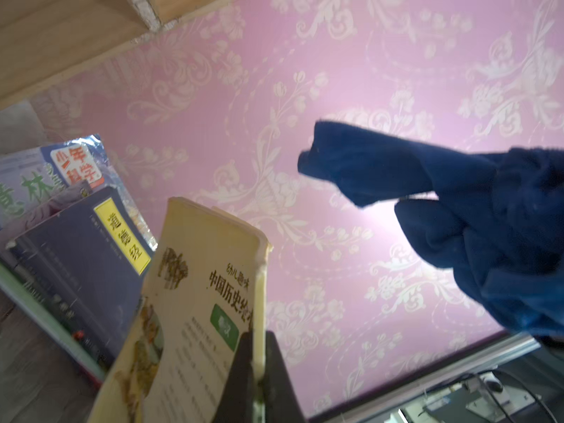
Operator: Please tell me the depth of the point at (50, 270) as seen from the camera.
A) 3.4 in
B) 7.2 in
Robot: B
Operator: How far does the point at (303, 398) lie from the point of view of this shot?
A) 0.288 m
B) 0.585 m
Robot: B
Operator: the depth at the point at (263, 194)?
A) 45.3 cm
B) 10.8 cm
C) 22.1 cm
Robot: A
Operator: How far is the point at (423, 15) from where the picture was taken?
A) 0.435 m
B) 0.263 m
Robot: A
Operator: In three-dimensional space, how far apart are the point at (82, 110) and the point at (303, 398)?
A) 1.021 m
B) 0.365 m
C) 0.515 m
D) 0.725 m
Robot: D
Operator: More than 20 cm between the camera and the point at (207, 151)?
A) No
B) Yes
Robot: B
